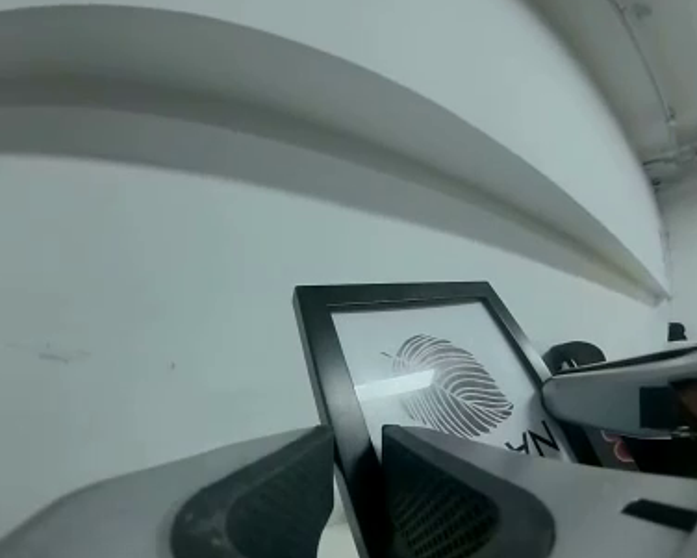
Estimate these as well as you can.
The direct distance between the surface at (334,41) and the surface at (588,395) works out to 54.8cm.
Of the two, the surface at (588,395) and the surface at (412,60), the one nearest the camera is the surface at (588,395).
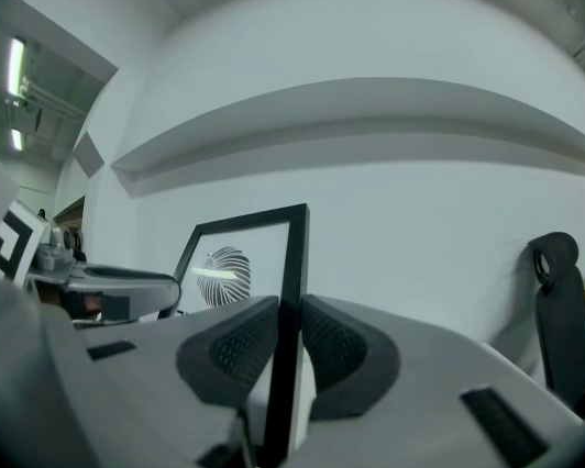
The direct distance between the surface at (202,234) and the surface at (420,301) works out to 51.3cm.
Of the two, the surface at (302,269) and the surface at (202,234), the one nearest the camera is the surface at (302,269).
